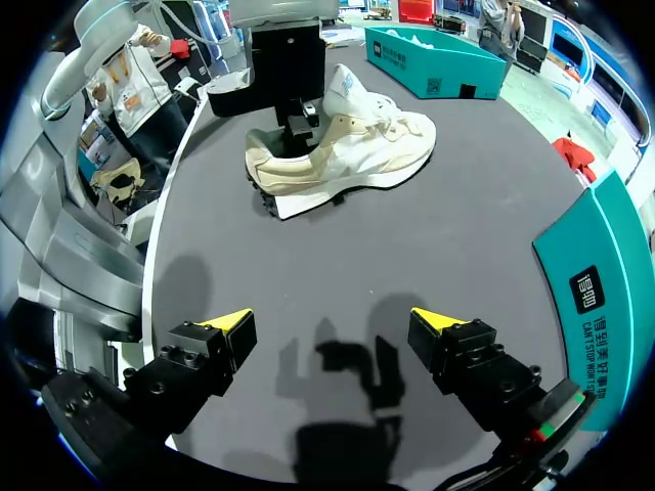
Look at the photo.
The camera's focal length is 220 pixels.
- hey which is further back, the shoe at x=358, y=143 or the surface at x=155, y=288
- the surface at x=155, y=288
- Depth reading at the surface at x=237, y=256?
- 28.2 centimetres
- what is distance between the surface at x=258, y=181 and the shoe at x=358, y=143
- 12.9 centimetres
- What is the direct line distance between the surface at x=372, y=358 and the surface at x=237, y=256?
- 21.6 centimetres
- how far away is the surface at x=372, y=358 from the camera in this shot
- 20.1 centimetres
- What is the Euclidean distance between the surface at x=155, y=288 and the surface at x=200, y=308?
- 12.5 centimetres
